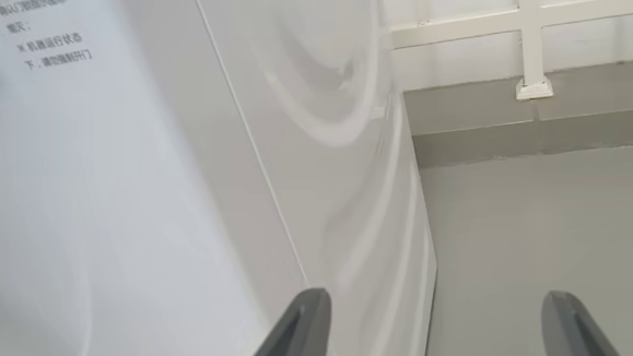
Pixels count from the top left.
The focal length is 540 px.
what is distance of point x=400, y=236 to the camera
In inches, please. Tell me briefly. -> Along the camera's viewing axis, point x=400, y=236 is 18.8 inches out.
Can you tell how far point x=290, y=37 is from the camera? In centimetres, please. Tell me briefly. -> Looking through the camera, point x=290, y=37 is about 30.3 centimetres away.
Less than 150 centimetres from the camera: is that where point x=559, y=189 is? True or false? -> True
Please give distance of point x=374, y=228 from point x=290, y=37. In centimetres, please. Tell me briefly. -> As the crow flies, point x=374, y=228 to point x=290, y=37 is 16.3 centimetres.
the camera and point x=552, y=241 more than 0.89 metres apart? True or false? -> False
